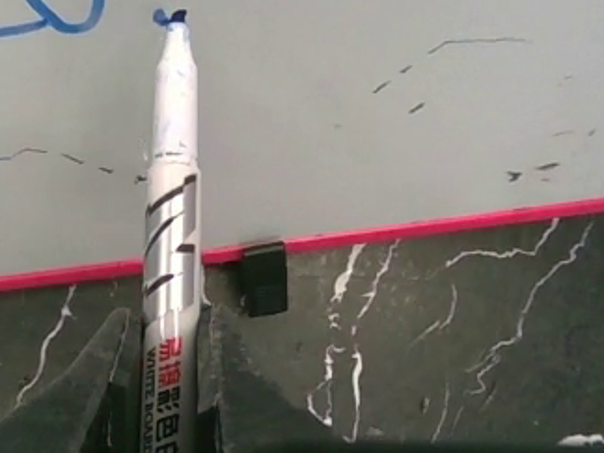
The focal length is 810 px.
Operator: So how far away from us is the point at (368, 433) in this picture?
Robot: around 11.1 in
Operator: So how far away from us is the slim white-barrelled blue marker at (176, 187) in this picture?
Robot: around 5.6 in
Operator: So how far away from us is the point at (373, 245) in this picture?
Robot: around 11.2 in
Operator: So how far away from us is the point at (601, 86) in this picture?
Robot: around 8.4 in
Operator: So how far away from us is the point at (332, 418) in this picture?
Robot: around 11.0 in
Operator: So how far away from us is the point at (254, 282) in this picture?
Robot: around 9.8 in
